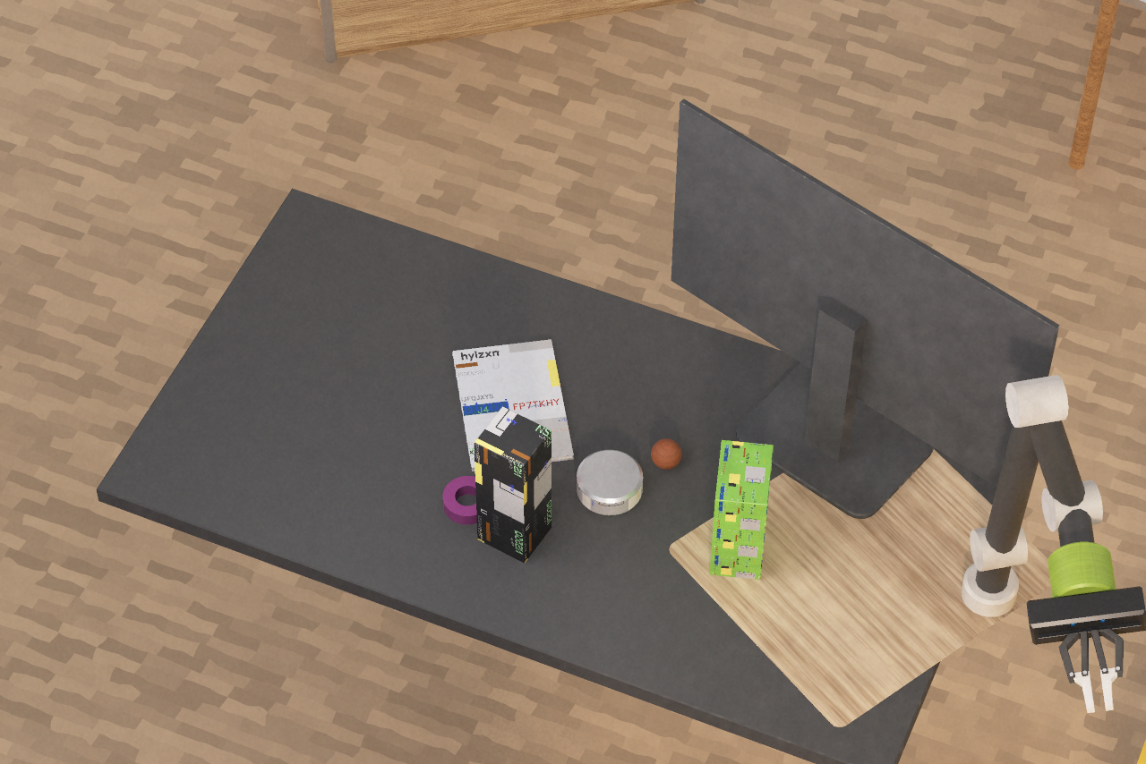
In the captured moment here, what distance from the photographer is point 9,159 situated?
17.090 feet

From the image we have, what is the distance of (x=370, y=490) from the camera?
12.341 feet

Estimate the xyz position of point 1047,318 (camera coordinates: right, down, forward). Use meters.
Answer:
(0.544, -0.072, 3.350)

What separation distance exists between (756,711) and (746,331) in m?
1.499

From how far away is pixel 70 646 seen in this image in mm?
4581

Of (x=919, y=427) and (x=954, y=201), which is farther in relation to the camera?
(x=954, y=201)

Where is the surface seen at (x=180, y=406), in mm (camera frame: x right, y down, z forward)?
(-517, 32, 3844)

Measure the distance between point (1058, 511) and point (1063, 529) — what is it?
21mm

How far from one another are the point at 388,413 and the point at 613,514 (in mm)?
338

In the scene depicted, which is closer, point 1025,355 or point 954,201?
point 1025,355

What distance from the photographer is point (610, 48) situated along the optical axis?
538.5 centimetres

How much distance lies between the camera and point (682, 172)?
3.648 metres

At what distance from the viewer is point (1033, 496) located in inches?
187.68

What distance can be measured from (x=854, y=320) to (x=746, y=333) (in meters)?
1.398

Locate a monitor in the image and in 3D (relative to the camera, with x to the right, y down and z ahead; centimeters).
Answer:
(848,321), at (33.7, -7.4, 357.6)

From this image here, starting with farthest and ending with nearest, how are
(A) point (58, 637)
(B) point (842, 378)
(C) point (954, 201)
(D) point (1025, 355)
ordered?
1. (C) point (954, 201)
2. (A) point (58, 637)
3. (B) point (842, 378)
4. (D) point (1025, 355)

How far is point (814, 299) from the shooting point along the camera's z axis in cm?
363.1

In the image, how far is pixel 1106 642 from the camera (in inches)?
180.90
